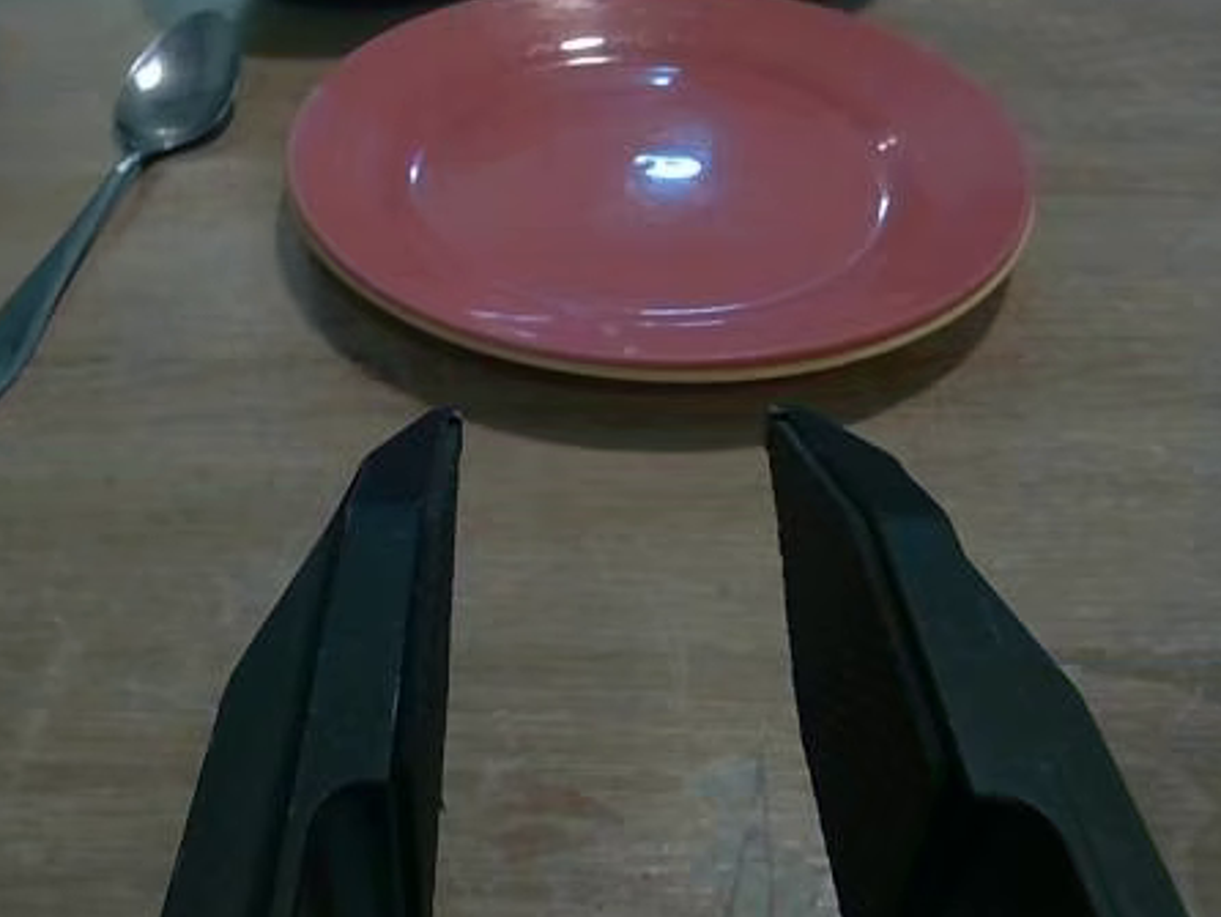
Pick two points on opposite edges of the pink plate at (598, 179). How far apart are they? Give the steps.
Actual size ≈ 19.7 cm
Opposite edges: (287, 167), (1032, 196)
Size in pixels = √((1032 − 287)² + (196 − 167)²) = 746 px
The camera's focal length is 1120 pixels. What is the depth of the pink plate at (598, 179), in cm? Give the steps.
Depth = focal length × actual size / size in pixels = 1120 × 19.7 / 746 = 29.6 cm
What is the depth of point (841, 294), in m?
0.268
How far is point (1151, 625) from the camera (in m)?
0.206
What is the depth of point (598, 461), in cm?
23.9
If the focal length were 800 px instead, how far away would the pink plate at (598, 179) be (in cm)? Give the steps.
Depth = focal length × actual size / size in pixels = 800 × 19.7 / 746 = 21.1 cm
